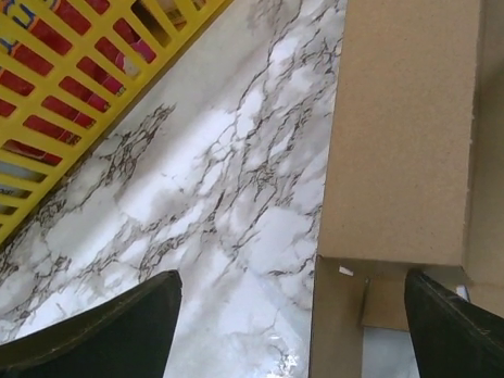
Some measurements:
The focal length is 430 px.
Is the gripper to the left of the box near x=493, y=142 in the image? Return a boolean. true
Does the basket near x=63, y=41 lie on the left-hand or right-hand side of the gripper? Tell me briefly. It's left for the basket near x=63, y=41.
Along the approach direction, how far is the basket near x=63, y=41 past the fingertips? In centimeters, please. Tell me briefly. The basket near x=63, y=41: 13.1 centimeters.
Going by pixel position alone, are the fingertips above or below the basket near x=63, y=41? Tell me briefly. The fingertips appear below the basket near x=63, y=41 in the picture.
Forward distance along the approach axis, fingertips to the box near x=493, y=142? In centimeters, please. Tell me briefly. About 10.4 centimeters.
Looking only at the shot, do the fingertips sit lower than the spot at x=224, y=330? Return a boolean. False.
